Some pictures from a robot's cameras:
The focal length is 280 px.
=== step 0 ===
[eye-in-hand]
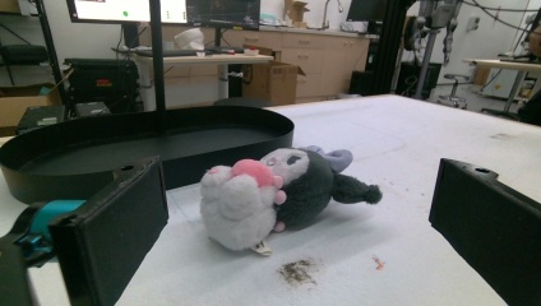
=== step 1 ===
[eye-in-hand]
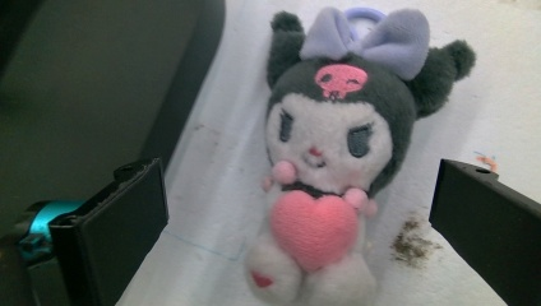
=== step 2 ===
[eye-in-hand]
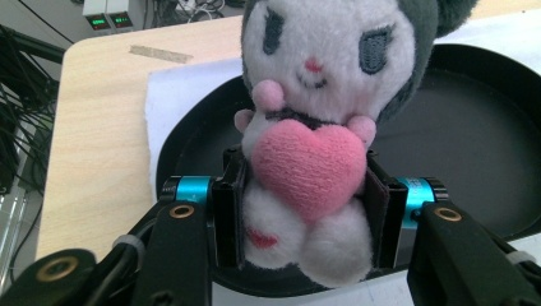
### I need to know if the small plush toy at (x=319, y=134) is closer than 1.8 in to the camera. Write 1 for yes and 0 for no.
0

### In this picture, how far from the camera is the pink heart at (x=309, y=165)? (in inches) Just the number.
3.0

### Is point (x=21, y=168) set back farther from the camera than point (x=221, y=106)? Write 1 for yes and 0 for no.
1

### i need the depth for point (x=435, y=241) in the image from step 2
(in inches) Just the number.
2.5

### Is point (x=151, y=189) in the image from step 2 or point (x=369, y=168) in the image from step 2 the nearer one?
point (x=369, y=168) in the image from step 2

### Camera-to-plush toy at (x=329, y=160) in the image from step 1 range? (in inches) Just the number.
3.8

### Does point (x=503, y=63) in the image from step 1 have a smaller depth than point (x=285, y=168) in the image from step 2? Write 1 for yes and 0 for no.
0

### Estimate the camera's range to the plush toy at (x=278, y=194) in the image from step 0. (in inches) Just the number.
7.3

